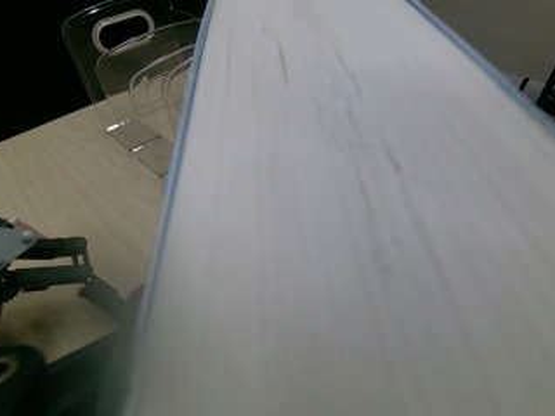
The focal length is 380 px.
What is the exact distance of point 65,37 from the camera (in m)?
0.448

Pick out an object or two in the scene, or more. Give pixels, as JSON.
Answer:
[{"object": "clear rack", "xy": [139, 85]}]

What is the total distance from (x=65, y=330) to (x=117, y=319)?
1.69 inches

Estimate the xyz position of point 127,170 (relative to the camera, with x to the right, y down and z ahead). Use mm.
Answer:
(-179, -45, 453)

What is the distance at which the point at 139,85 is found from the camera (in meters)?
0.495

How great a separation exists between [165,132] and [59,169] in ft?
0.448

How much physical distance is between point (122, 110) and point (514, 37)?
1521 millimetres

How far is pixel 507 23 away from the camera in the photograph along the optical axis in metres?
1.402

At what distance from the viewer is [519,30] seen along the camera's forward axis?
1.383m

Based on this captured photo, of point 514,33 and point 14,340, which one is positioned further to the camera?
point 514,33

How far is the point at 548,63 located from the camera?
1.364 metres

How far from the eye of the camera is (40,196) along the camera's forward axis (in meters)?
0.435

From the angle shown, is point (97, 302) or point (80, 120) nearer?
point (97, 302)

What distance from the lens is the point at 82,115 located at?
573mm

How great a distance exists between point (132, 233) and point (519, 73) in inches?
64.94

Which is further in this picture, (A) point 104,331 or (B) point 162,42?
(B) point 162,42

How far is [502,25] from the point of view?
1418mm

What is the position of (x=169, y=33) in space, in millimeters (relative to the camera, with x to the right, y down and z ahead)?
(-135, -218, 472)
